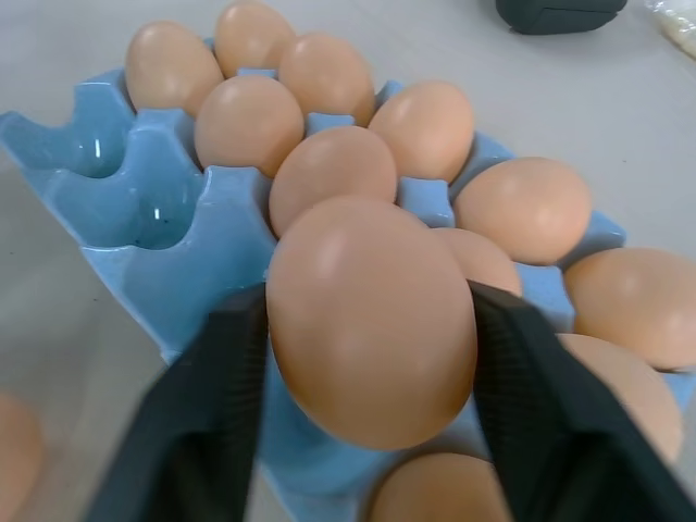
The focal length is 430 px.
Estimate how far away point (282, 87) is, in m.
0.162
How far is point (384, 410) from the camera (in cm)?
7.7
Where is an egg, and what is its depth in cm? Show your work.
Position in the image: (371, 307)
Endpoints: (271, 334), (472, 309)
Apparent size = √((472 − 271)² + (334 − 309)²) = 203 px
Physical size ≈ 4.0 cm
Depth = focal length × physical size ÷ apparent size = 430 × 4.0 ÷ 203 = 8.5 cm
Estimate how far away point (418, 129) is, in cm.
15.3
